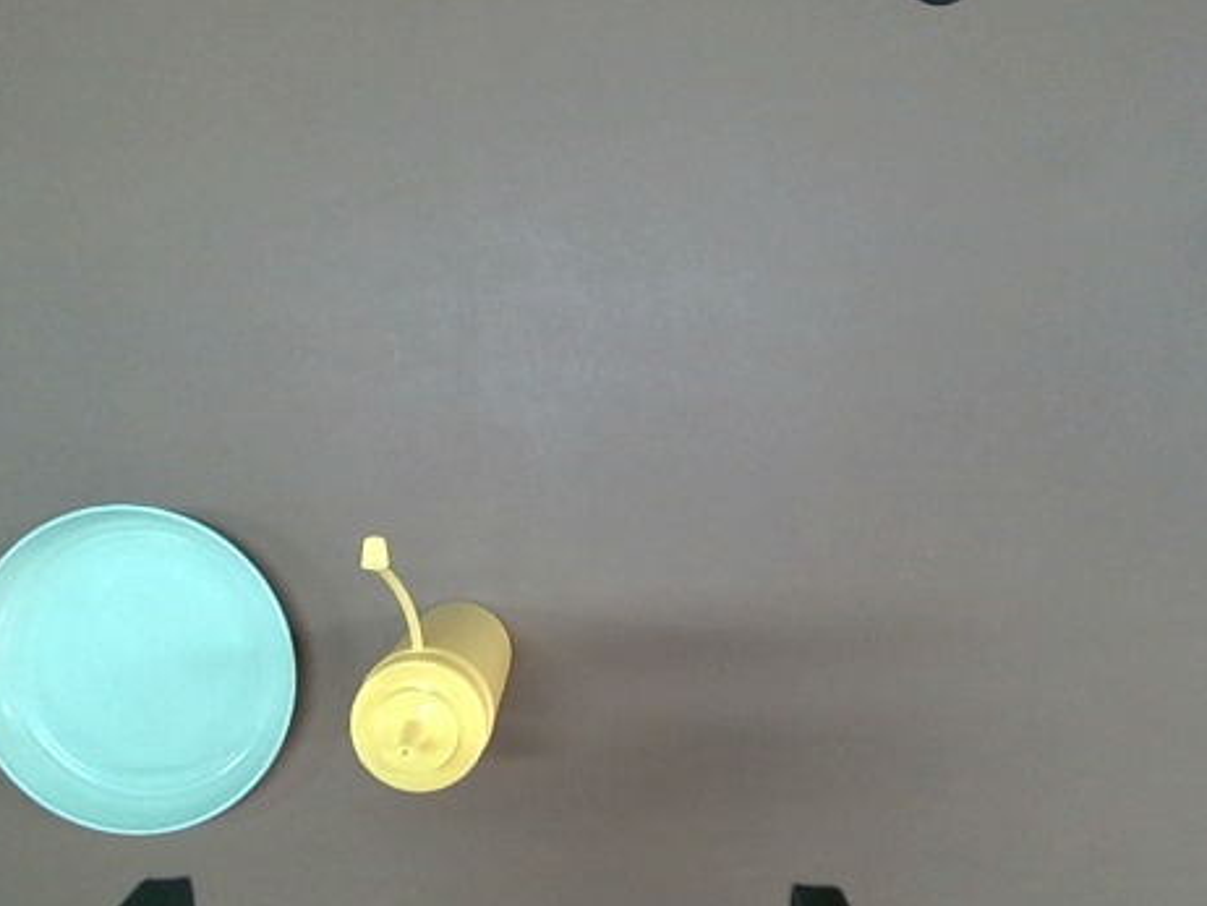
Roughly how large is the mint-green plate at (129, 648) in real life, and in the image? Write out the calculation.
True size ~ 19.8 cm
Opposite edges: (12, 552), (250, 790)
Size in pixels = sqrt((250 - 12)**2 + (790 - 552)**2) = 337 px
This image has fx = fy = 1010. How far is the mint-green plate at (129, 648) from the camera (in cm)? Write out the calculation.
Depth = focal length * true size / size in pixels = 1010 * 19.8 / 337 = 59.3 cm
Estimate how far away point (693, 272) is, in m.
0.59
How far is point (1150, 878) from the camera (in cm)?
62.2
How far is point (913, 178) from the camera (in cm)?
58.4
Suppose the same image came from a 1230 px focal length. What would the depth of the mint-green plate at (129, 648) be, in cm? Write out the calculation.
Depth = focal length * true size / size in pixels = 1230 * 19.8 / 337 = 72.3 cm
